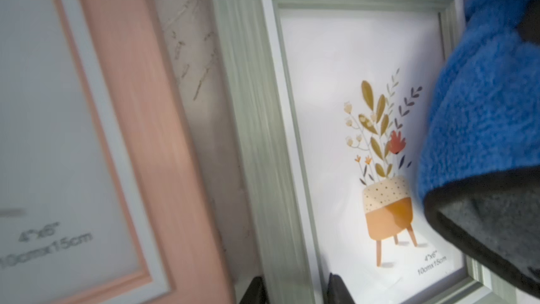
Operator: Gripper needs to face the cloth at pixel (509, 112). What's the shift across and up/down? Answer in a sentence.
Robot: That's 7.6 centimeters to the right and 7.0 centimeters up.
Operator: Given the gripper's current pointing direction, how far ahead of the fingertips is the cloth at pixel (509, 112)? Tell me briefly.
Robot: 1.5 centimeters in the pointing direction.
